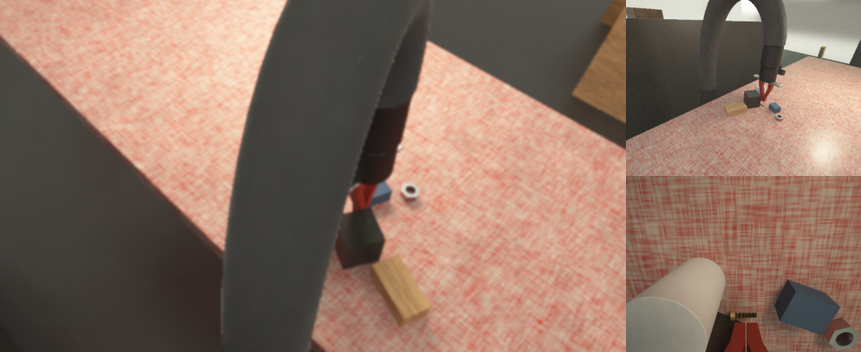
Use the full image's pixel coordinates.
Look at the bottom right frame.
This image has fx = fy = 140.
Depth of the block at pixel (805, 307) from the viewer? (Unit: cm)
11.3 centimeters
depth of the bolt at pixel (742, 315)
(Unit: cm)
13.6 centimeters
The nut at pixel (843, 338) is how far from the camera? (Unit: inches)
5.6 inches
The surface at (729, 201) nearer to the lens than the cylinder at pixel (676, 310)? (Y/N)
N
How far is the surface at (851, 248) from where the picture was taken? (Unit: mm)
122 millimeters
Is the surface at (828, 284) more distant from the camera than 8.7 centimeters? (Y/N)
Y
